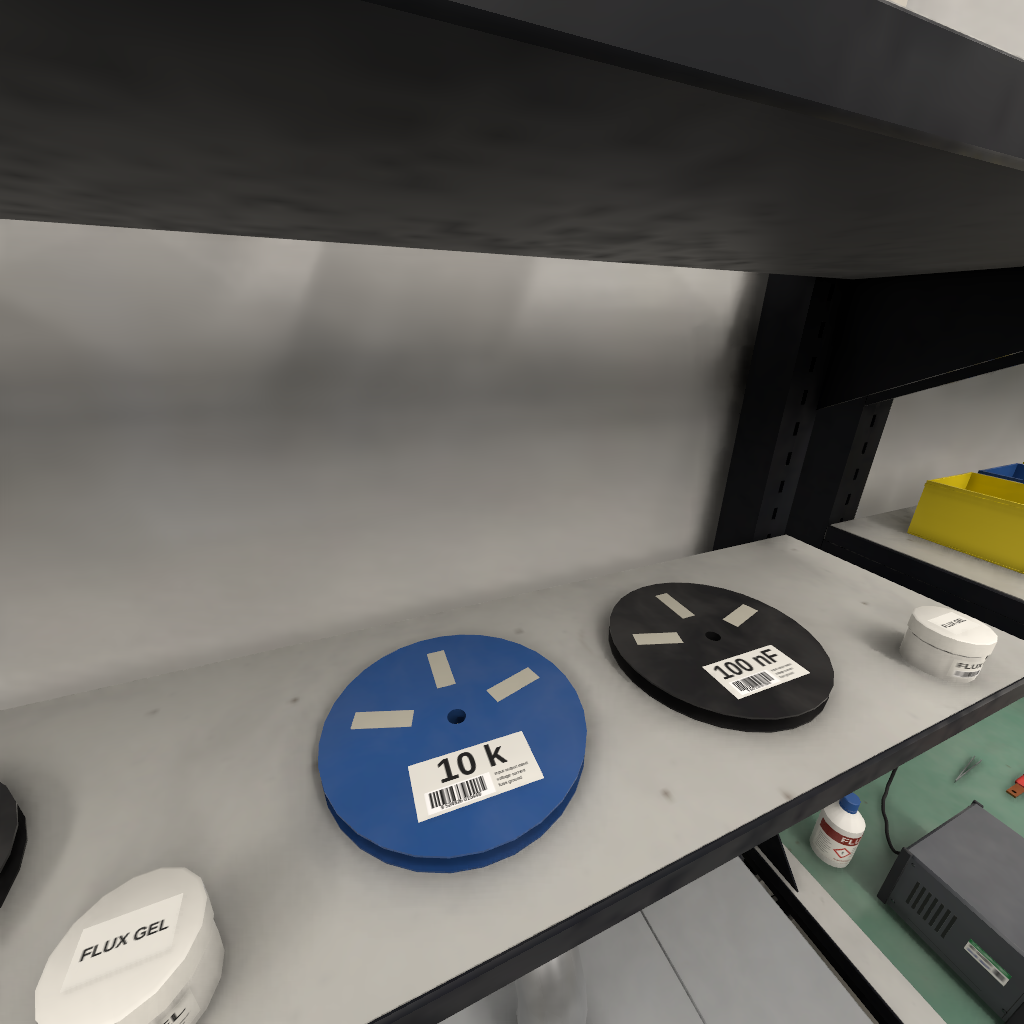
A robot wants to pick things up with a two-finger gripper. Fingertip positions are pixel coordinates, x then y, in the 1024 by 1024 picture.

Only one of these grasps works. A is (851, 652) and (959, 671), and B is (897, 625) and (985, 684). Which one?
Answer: B

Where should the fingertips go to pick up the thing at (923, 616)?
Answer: [[886, 632], [1001, 677]]

